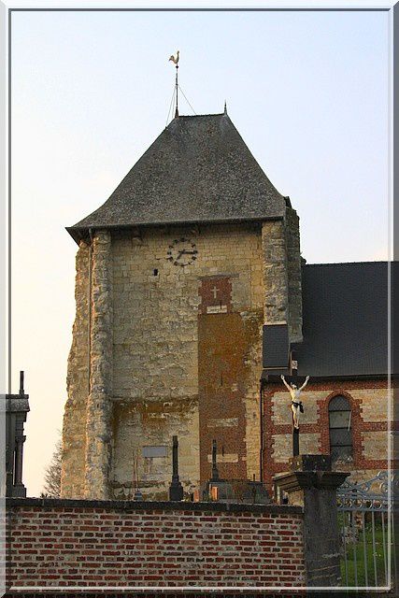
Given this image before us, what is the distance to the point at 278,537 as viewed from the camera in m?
15.2

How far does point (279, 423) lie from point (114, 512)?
16400mm

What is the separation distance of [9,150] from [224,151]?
23520mm

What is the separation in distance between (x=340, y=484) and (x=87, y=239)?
68.2ft

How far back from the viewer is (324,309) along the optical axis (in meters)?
34.8

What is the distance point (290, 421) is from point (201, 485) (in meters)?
2.84

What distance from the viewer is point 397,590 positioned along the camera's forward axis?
47.6 feet

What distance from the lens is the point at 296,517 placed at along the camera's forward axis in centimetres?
1518

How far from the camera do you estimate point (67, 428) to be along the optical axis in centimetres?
3372

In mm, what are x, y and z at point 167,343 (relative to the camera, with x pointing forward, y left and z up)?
(33594, 877, -1225)

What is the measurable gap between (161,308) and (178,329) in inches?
30.7

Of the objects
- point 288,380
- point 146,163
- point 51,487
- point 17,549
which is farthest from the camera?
point 51,487

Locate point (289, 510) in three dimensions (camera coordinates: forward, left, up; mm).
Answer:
(15180, -1118, -2639)

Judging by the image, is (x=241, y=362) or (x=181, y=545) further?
(x=241, y=362)

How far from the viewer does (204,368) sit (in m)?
33.3

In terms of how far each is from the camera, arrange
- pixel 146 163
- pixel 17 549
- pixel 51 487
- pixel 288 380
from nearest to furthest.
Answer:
1. pixel 17 549
2. pixel 288 380
3. pixel 146 163
4. pixel 51 487

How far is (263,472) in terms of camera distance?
102 feet

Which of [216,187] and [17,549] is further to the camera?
[216,187]

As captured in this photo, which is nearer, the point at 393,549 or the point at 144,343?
the point at 393,549

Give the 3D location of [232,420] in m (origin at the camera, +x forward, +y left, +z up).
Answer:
(32.62, -0.88, -3.27)

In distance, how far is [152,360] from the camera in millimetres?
33500

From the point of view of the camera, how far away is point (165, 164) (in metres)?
36.6

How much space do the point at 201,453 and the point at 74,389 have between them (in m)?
4.19
